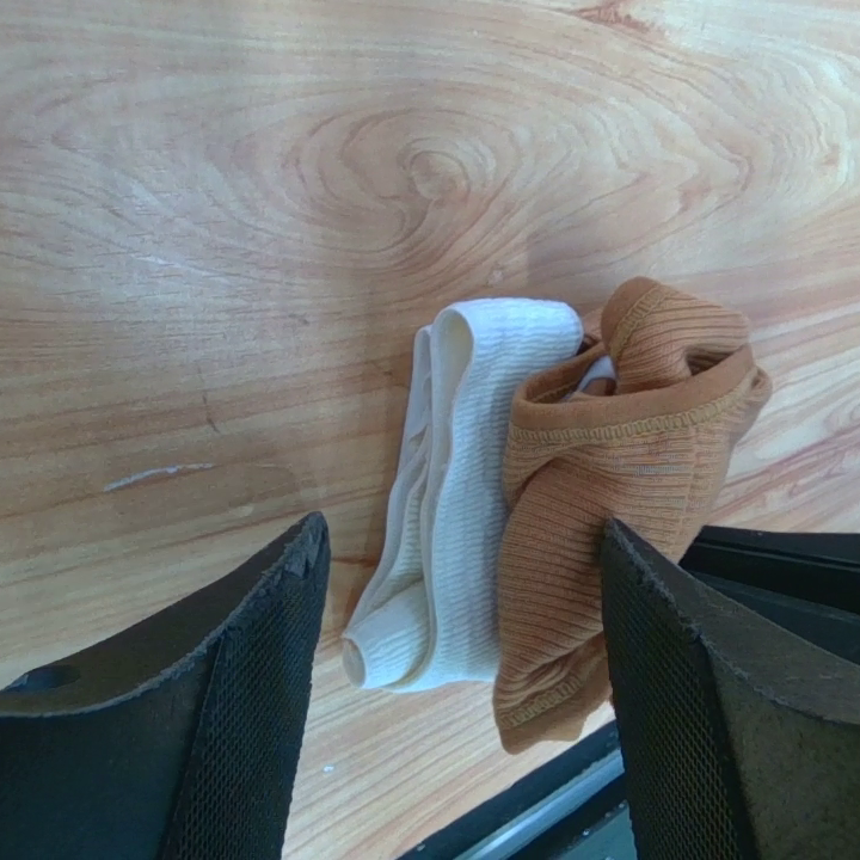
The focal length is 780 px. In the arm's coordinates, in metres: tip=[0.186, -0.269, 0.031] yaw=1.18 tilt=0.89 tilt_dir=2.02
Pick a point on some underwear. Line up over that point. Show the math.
Underwear: at (615, 466)
Going straight down, the gripper lands at: (458, 534)
Offset right in the picture: about 0.019 m
Offset up in the picture: about 0.017 m
Picture right, in the arm's axes = (cos(yaw), sin(yaw)) = (cos(1.18), sin(1.18)) = (0.381, 0.925)
Picture up, in the arm's axes = (-sin(yaw), cos(yaw)) = (-0.925, 0.381)
Move = offset right * picture right + offset up * picture up = 0.019 * (0.381, 0.925) + 0.017 * (-0.925, 0.381) = (-0.008, 0.024) m
Goal = tip + move = (0.186, -0.269) + (-0.008, 0.024) = (0.178, -0.245) m
Distance to move = sqrt((-0.008)^2 + 0.024^2) = 0.025 m
Lined up already (within 0.02 m)? 0.025 >= 0.02, so no
